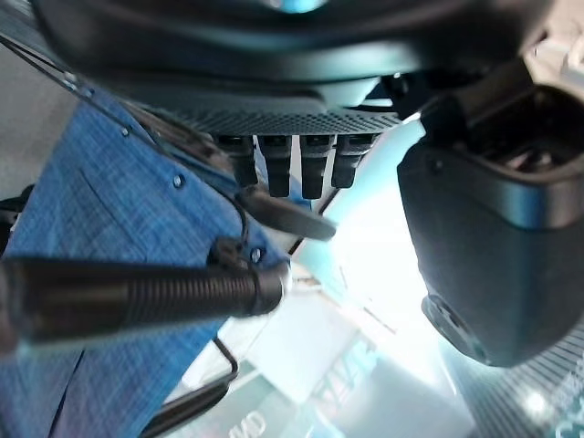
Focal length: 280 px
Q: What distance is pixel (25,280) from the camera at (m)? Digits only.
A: 0.077
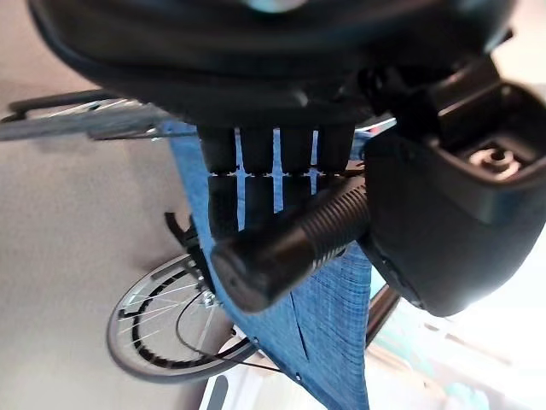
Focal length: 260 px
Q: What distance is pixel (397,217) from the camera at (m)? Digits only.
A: 0.075
